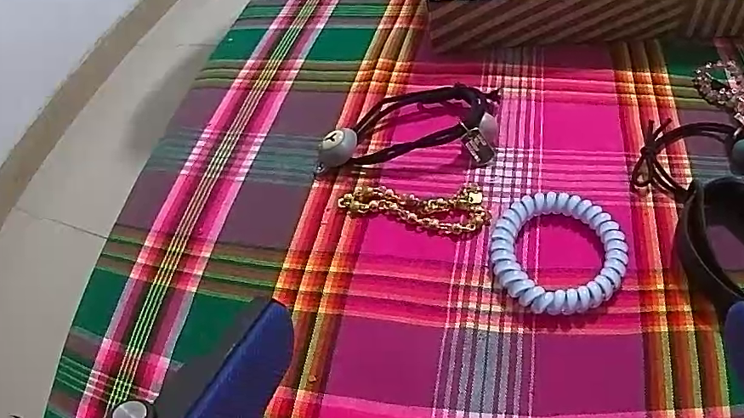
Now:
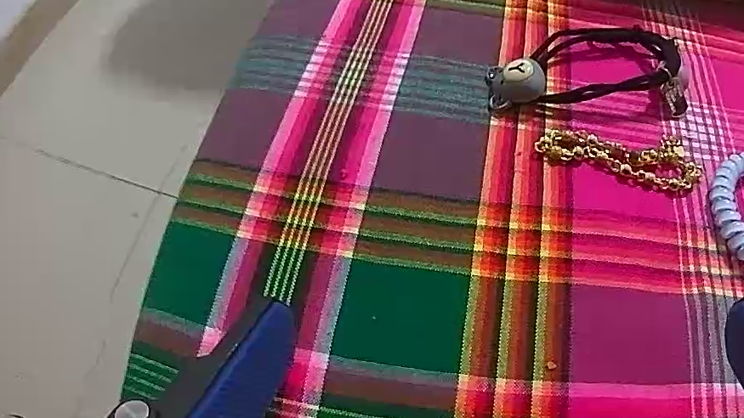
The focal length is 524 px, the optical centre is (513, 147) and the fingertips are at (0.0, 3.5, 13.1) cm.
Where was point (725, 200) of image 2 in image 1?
[501, 241]
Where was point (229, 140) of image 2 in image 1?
[135, 210]
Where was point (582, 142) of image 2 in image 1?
[380, 196]
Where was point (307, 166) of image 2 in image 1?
[179, 226]
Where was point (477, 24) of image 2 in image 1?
[326, 100]
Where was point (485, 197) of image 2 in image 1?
[293, 246]
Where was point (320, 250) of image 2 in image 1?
[177, 286]
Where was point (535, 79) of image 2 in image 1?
[343, 146]
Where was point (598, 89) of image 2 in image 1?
[399, 149]
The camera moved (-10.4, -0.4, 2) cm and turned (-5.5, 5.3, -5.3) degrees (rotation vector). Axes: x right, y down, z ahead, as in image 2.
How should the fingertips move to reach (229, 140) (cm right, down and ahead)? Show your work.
Match in image 1: (135, 210)
Lens distortion: too large to triangulate
Depth by eye ≈ 17.2 cm
Right of the camera ≈ -10.4 cm
Down from the camera ≈ -0.3 cm
From the fingertips = (right, down, depth) - fingertips = (-10.4, -0.3, 17.2) - (0.0, 3.5, 13.1) = (-10.4, -3.8, 4.1) cm
Between the fingers? no
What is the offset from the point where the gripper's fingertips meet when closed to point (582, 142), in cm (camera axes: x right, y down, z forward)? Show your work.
Match in image 1: (380, 196)
Lens distortion: small
With the camera's turn undone = (380, 196) rotated by (5.5, -5.3, 5.3) degrees = (326, 131)
Shift in x = 326 - 582 = -256 px
Pixels from centre = 326 - 513 = -187 px
Depth = (focal length × move right - pixels from centre × move ahead) / shift = (524 × (-10.4) - (-187) × 2) / (-256) = (-5449.6 - (-374)) / (-256) = -5075.6 / (-256) = 19.8 cm
Right of the camera = (x - centre x) × depth / focal length = (582 - 513) × 19.8 / 524 = 2.6 cm
Down from the camera = (y - centre y) × depth / focal length = (142 - 147) × 19.8 / 524 = -0.2 cm
From the fingertips = (right, down, depth) - fingertips = (2.6, -0.2, 19.8) - (0.0, 3.5, 13.1) = (2.6, -3.7, 6.7) cm
Between the fingers? no
